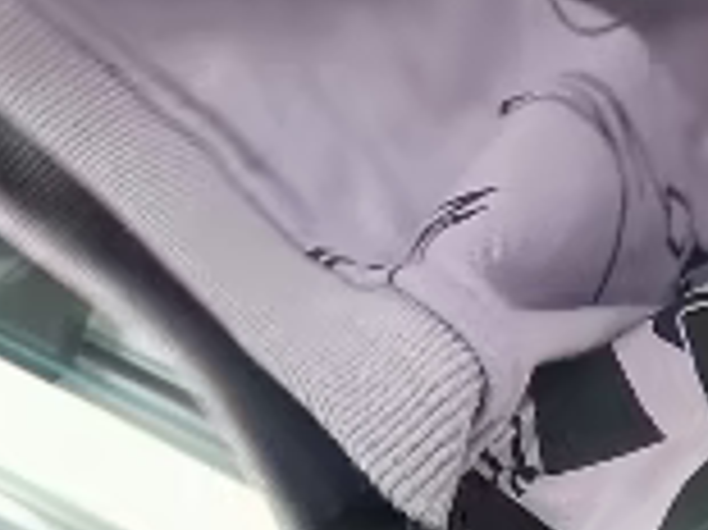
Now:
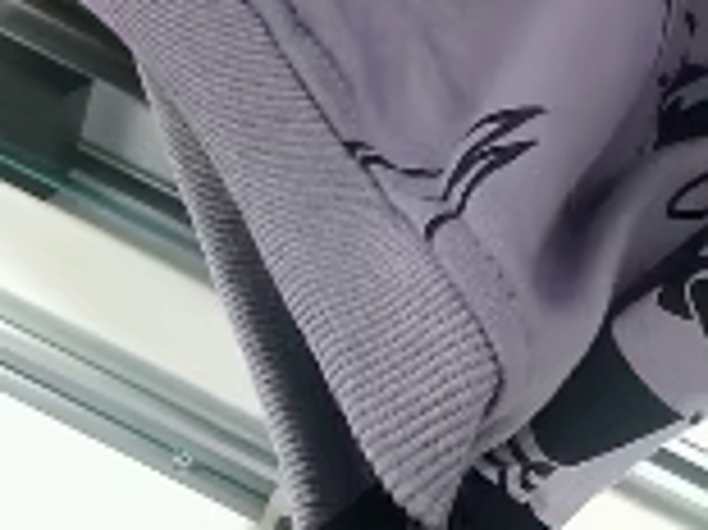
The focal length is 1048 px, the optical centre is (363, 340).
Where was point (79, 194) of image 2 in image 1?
[84, 379]
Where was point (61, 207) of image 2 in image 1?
[68, 390]
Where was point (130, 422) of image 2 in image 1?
out of view
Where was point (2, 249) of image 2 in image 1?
[10, 429]
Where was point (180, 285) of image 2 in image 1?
[175, 463]
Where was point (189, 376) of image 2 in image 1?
out of view
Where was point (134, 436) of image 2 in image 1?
out of view
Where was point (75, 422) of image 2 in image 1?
out of view
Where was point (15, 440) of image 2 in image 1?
out of view
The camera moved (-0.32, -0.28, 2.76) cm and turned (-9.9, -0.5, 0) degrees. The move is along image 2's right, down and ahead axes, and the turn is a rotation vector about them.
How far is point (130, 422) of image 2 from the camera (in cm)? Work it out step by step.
In image 1: out of view, so can't triangulate
Depth by eye ≈ 35.4 cm
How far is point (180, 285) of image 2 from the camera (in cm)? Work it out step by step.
In image 1: (175, 463)
Lens distortion: small
Corrected for the turn = (175, 463) rotated by (9.9, 0.5, 0) degrees = (185, 281)
Shift in x = 185 - 180 = 5 px, too small to triangulate
Depth by eye ≈ 32.1 cm
